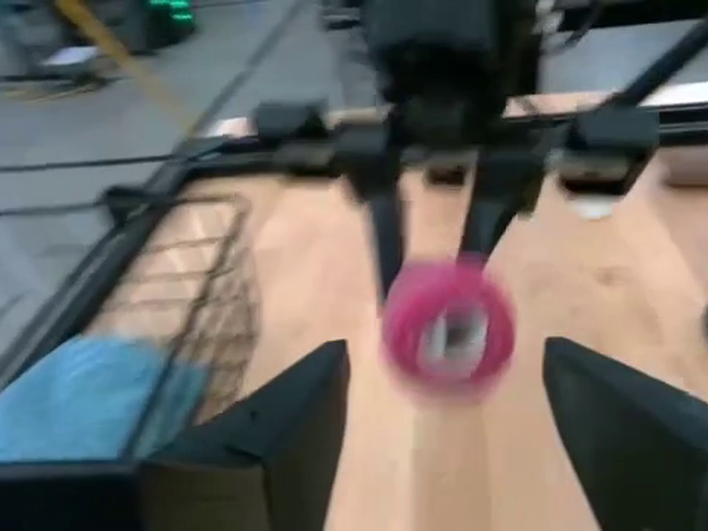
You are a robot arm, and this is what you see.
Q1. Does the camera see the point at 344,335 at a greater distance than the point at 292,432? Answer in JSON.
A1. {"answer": true}

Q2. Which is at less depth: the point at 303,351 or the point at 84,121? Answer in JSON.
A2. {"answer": "point at 303,351"}

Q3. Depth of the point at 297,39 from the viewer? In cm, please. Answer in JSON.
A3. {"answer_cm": 410.5}

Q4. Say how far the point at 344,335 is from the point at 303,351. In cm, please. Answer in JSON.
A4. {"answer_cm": 3.6}

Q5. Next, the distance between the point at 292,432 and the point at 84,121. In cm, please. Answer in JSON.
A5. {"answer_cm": 382.6}

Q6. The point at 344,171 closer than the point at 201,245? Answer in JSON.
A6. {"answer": true}

